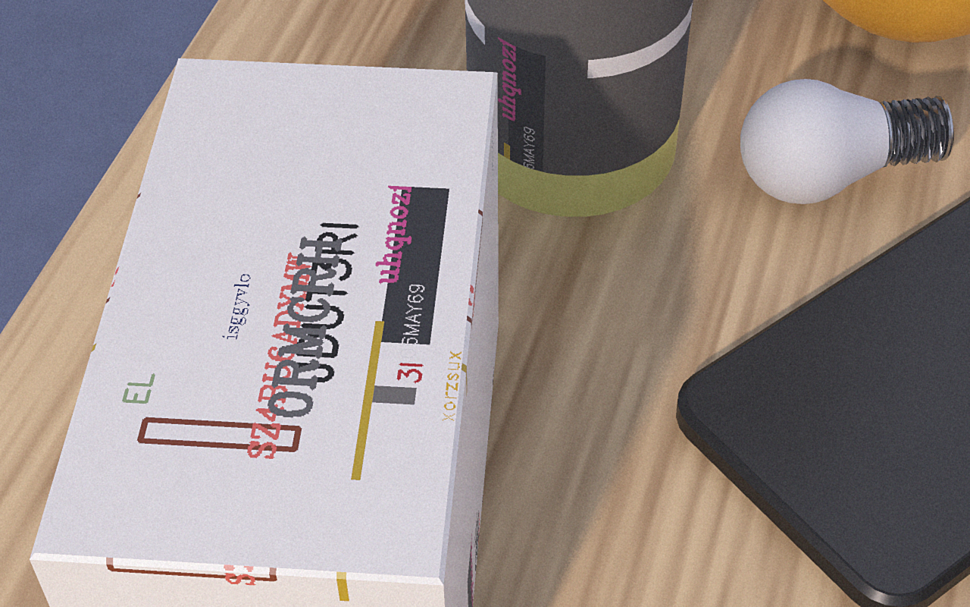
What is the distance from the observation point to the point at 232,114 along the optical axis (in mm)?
319

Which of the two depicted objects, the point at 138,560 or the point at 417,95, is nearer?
the point at 138,560

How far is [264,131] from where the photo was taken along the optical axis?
316 mm

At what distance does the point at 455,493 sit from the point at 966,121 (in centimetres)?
22.9

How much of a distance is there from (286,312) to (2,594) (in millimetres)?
107

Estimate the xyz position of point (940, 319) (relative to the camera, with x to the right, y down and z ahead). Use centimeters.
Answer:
(10.7, 0.4, 37.9)

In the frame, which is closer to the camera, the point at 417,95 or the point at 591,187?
the point at 417,95

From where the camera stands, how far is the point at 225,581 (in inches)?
10.05

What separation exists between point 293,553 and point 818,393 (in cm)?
15.5

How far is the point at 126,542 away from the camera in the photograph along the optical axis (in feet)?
0.839

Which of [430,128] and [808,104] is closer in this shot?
[430,128]

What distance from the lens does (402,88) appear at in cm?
32.3

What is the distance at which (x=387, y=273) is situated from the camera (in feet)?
0.957

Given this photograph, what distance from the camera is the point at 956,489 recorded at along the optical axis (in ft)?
1.143

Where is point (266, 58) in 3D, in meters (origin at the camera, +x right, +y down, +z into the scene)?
(-0.061, -0.069, 0.453)

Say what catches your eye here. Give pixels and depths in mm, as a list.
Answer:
- bulb [836,138]: 392 mm

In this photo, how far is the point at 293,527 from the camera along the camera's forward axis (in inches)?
10.12

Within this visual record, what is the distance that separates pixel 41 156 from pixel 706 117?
1275mm
